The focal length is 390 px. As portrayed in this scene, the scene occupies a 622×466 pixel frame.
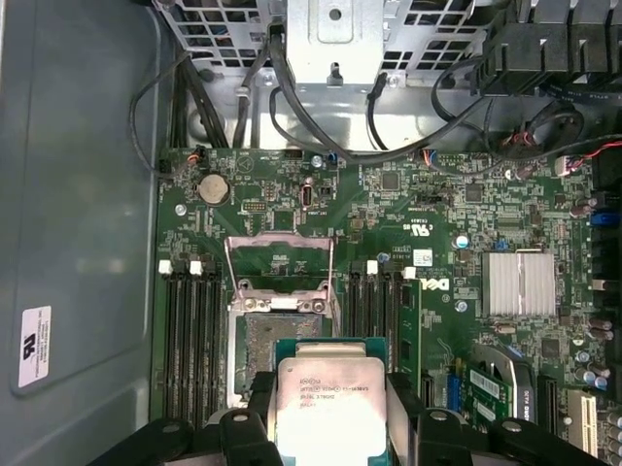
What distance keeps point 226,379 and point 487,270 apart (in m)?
0.19

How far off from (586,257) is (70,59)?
1.068 ft

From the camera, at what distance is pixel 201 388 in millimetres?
258

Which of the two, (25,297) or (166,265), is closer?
(25,297)

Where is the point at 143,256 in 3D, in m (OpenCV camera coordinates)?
(-0.109, 0.013, 0.254)

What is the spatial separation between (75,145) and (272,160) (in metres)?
0.13

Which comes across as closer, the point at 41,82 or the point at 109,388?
the point at 41,82

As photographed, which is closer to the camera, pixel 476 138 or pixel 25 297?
pixel 25 297

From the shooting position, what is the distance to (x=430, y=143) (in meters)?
0.26

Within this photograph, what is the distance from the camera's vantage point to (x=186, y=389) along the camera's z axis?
0.846 feet

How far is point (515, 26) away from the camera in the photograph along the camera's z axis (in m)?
0.20

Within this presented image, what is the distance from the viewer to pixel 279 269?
0.27 meters

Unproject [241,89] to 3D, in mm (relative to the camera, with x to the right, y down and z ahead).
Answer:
(-50, -109, 285)

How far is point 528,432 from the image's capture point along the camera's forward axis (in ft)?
0.33

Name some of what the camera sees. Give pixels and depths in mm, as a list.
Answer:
- open socket (254, 342): 259 mm
- cpu (327, 394): 153 mm

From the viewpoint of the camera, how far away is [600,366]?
25.8 centimetres

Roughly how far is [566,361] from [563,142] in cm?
15.2

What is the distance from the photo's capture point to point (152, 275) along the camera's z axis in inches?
10.37
